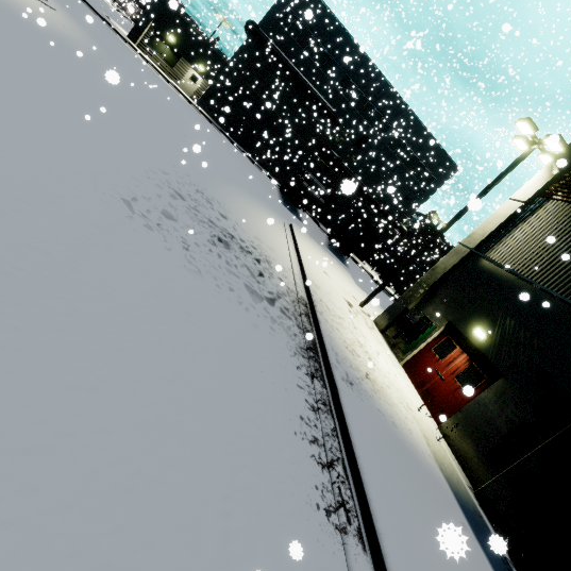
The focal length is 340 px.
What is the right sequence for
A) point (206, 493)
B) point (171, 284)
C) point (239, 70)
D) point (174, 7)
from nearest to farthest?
point (206, 493), point (171, 284), point (174, 7), point (239, 70)

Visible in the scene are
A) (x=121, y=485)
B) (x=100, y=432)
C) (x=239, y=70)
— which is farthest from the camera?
(x=239, y=70)

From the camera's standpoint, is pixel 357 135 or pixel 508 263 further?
pixel 357 135

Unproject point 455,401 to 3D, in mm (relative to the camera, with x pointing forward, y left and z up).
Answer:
(9984, -4982, -3367)

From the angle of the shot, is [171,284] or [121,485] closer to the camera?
[121,485]

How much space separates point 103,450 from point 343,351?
6462 millimetres

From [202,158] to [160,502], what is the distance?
48.8 ft

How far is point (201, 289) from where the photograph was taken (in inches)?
237

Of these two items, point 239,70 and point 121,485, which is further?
point 239,70

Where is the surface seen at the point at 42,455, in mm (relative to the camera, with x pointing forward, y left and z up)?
(2473, 1687, -1175)

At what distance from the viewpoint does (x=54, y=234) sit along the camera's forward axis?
4.25 meters

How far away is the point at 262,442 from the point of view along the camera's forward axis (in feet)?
14.0

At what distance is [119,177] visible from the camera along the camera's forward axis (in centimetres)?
698

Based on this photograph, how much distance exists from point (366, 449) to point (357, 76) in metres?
36.8

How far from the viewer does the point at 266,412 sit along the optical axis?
480 centimetres

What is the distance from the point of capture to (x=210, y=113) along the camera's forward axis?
33.9 meters

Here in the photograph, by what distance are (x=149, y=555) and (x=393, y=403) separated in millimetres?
7037

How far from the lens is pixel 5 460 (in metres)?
2.32

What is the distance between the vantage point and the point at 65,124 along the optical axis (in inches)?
272

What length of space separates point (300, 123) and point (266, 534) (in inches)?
1437

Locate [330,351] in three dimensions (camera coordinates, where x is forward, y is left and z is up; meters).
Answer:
(7.70, -1.01, -1.47)

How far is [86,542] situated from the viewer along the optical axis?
231cm

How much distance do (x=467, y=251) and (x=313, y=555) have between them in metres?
12.5
